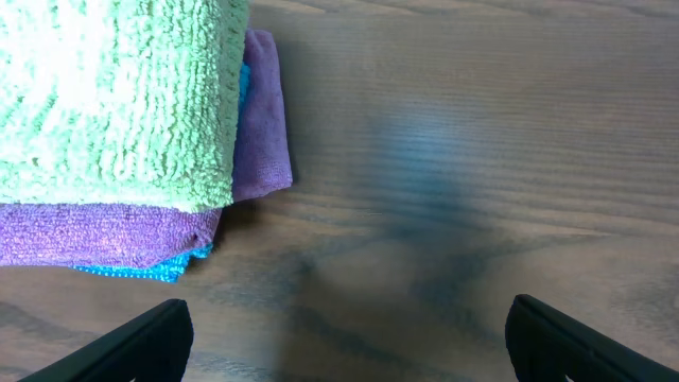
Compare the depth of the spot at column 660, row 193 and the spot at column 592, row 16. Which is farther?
the spot at column 592, row 16

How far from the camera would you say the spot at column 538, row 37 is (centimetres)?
25.7 cm

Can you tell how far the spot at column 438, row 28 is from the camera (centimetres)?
26.3 cm

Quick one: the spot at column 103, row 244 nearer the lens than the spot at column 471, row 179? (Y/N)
Y

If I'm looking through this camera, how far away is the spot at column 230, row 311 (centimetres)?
17.6 cm

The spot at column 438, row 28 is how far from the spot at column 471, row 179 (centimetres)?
13.2 cm

